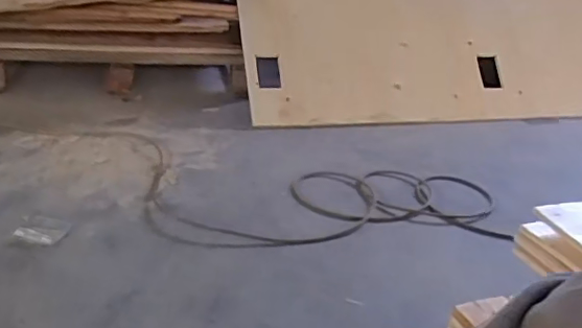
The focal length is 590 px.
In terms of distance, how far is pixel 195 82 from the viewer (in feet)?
7.59

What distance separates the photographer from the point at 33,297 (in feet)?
3.81

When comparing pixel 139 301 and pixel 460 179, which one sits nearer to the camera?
pixel 139 301

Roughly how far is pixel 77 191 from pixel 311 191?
2.055ft

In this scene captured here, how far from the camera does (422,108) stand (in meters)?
2.29

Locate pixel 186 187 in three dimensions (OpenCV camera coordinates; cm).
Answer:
(-28.2, 6.3, 158.9)

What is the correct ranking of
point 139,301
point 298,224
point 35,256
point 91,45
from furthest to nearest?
point 91,45 > point 298,224 > point 35,256 > point 139,301

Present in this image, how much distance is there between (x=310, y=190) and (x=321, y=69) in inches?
27.73

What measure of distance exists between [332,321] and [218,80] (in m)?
1.38

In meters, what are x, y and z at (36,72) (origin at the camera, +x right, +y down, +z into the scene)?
(-0.924, -0.331, 2.130)

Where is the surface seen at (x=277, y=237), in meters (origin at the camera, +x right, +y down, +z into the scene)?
(-0.033, 0.178, 1.427)

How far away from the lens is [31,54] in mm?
2077

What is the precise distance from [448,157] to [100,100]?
1.23m

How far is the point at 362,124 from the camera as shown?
7.133 feet

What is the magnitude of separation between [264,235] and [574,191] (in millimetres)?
1126

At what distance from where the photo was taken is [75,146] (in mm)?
1734

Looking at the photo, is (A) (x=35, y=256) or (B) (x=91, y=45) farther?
(B) (x=91, y=45)

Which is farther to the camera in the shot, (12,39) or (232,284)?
(12,39)

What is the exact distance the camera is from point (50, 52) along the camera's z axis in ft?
6.80

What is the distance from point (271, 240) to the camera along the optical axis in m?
1.41

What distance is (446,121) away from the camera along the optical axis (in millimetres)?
2332

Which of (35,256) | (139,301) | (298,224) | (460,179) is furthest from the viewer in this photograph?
(460,179)

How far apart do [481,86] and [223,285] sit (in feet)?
5.18
